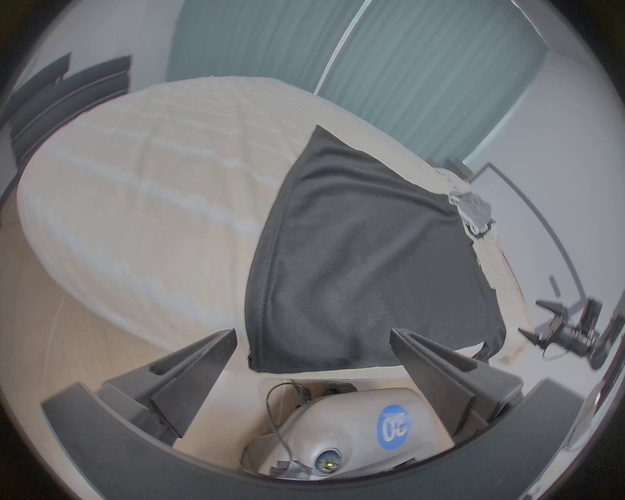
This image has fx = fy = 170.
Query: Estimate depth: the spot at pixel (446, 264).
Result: Approximately 26.1 cm.
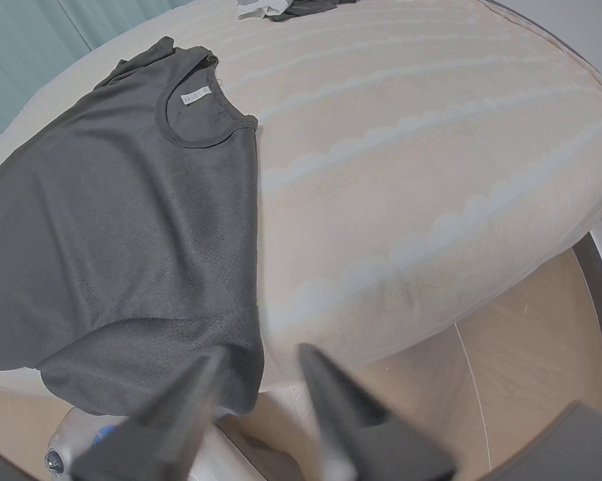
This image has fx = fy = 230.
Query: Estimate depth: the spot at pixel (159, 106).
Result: Approximately 19.5 cm.
